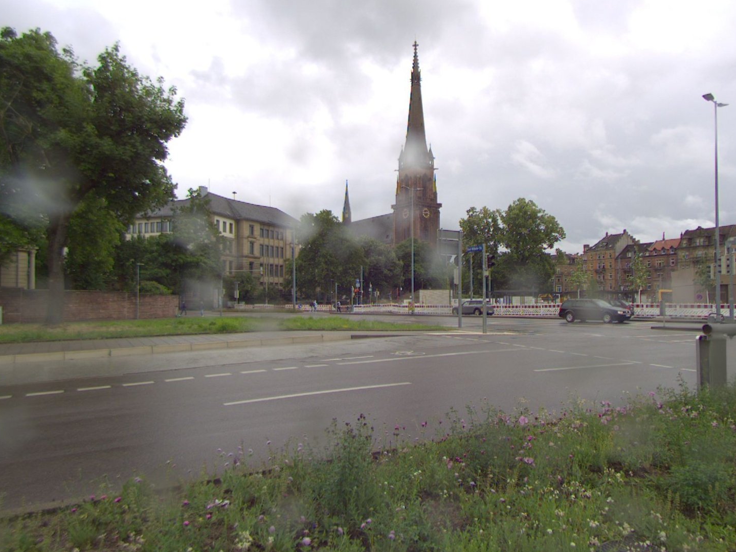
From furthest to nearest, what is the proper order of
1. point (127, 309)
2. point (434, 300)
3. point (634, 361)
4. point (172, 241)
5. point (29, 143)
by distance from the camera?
point (434, 300)
point (172, 241)
point (127, 309)
point (29, 143)
point (634, 361)

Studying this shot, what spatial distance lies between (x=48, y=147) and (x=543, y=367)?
17.2 metres

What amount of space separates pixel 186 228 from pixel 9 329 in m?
61.7

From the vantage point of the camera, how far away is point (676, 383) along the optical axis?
563 cm

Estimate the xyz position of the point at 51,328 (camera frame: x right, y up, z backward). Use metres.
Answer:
(-2.87, -0.46, -4.56)

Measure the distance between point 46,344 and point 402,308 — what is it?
56.0 m

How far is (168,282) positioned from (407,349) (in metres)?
48.8

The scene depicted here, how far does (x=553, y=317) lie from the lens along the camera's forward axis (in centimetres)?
4376

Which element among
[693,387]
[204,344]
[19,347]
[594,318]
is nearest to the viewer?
[19,347]

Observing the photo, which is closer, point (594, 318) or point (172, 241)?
point (594, 318)

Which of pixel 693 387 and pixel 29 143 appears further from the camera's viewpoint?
pixel 29 143

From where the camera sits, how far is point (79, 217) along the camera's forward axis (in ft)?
113

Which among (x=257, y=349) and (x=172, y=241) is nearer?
(x=257, y=349)

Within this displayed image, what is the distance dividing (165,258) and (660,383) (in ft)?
195

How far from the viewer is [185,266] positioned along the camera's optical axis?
2470 inches

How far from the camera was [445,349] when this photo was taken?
40.8ft

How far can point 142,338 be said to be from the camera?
47.6ft

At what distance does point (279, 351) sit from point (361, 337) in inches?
147

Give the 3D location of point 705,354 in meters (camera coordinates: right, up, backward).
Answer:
(3.91, -0.88, -5.81)

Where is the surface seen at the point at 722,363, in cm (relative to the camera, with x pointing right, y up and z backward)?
(404, -96, -572)

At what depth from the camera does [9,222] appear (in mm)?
28520

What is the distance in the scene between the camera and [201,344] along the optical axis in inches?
555

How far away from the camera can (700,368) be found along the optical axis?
5.72 meters
